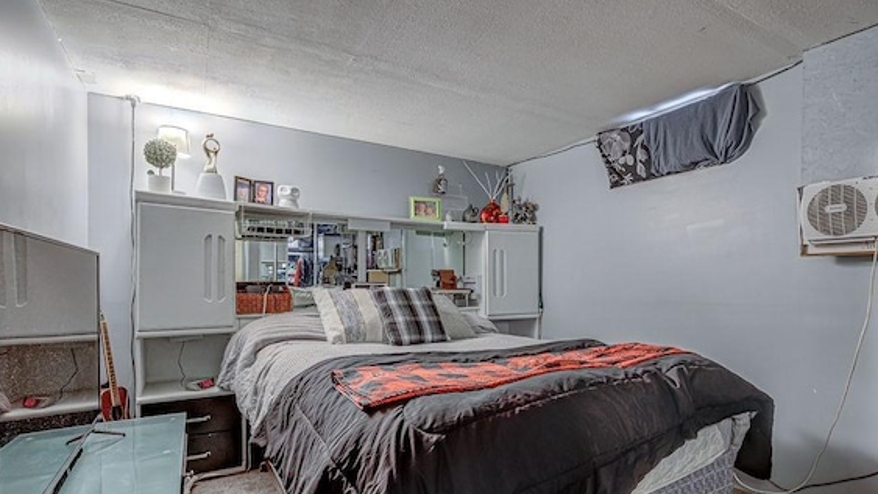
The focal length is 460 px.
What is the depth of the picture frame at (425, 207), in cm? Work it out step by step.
Edge pixels: (408, 208), (442, 208)
Physical span ≈ 27.3 cm
Span in pixels = 442 - 408 = 34 px
Distance = focal length · physical span / span in pixels = 460 · 27.3 / 34 = 369.4 cm
